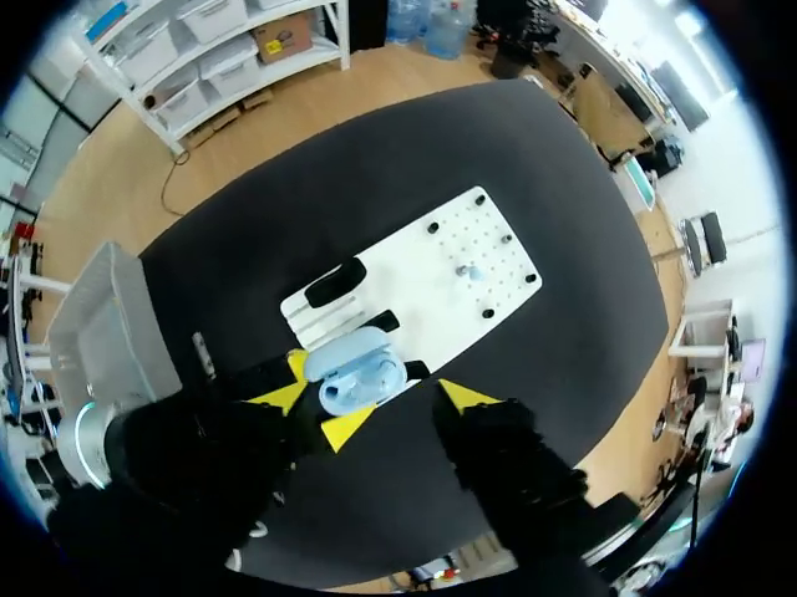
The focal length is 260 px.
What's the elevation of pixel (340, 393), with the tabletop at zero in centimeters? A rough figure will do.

~15 cm

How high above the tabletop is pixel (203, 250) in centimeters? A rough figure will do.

~0 cm

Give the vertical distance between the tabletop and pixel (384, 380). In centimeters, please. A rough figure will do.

~16 cm

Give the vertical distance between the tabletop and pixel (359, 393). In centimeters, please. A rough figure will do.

~16 cm

